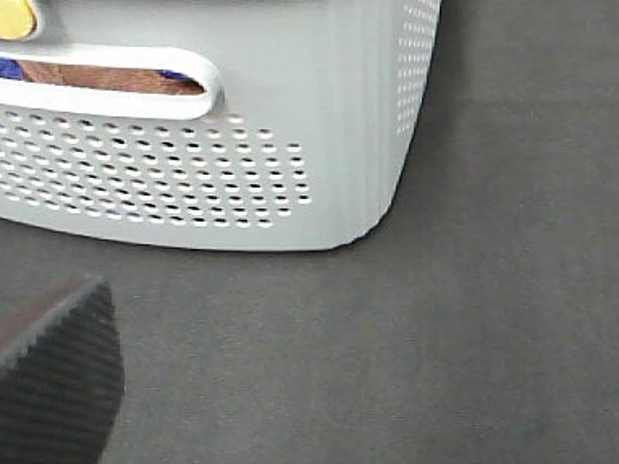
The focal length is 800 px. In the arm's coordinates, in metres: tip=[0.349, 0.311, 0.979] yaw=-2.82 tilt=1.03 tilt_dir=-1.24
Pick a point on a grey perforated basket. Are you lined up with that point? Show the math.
Grey perforated basket: pixel (238, 151)
Spot straight below the gripper: below the image
Offset right in the image ≈ -0.078 m
Offset up in the image ≈ 0.142 m
Image right, in the arm's axes = (cos(yaw), sin(yaw)) = (cos(-2.82), sin(-2.82)) = (-0.949, -0.316)
Image up, in the arm's axes = (-sin(yaw), cos(yaw)) = (0.316, -0.949)
Move = offset right · image right + offset up · image up = -0.078 · (-0.949, -0.316) + 0.142 · (0.316, -0.949) = (0.119, -0.110) m
Goal = tip + move = (0.349, 0.311) + (0.119, -0.110) = (0.468, 0.201) m
Length of the move = √(0.119² + (-0.110)²) = 0.162 m
Lined up (within 0.02 m)? 0.162 ≥ 0.02, so no
